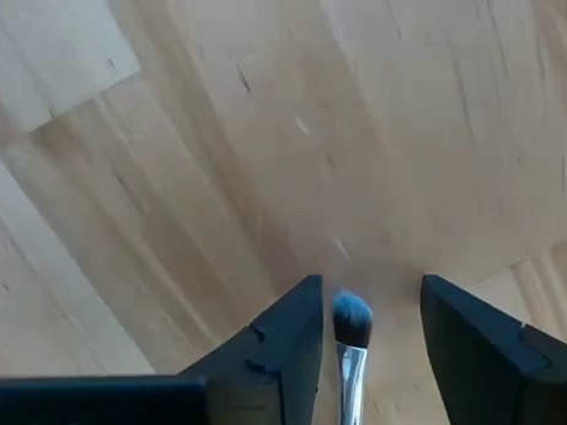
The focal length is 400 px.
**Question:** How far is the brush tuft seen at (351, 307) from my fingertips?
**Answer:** 1.1 centimeters

